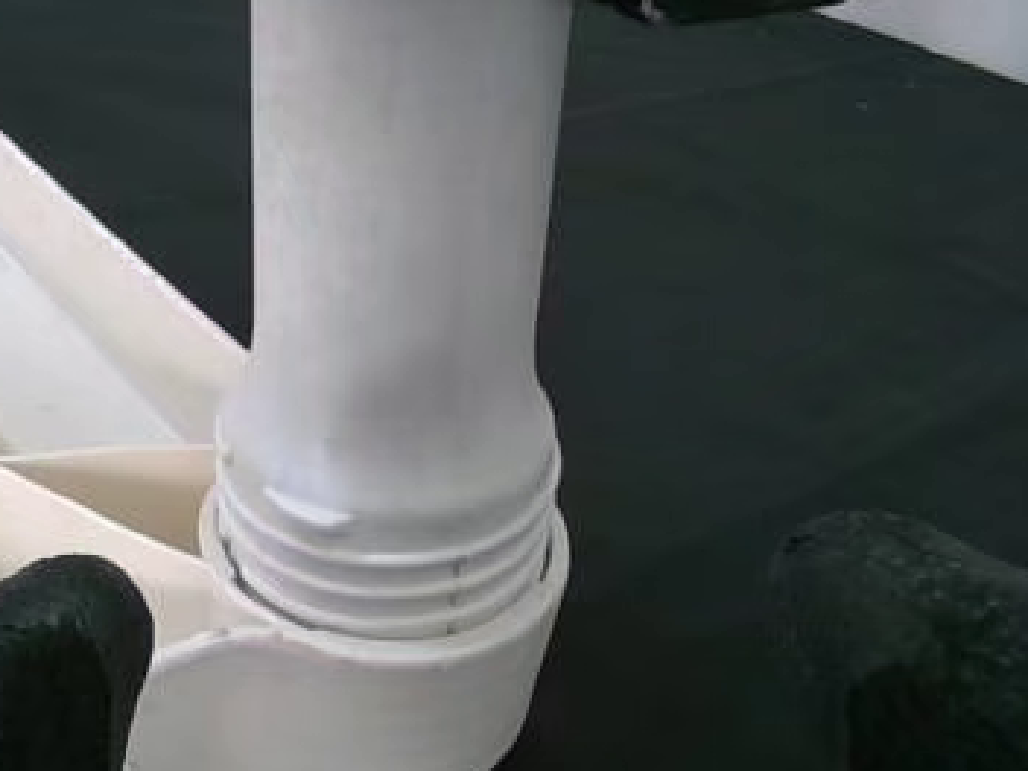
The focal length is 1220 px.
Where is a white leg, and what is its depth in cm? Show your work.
Pixel: (386, 492)
Edges: (257, 274), (540, 284)
Size in pixels = √((540 − 257)² + (284 − 274)²) = 283 px
Physical size ≈ 3.7 cm
Distance = focal length × physical size / size in pixels = 1220 × 3.7 / 283 = 16.0 cm
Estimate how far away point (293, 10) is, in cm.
13.1
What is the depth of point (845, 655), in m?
0.085
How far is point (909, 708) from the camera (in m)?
0.078
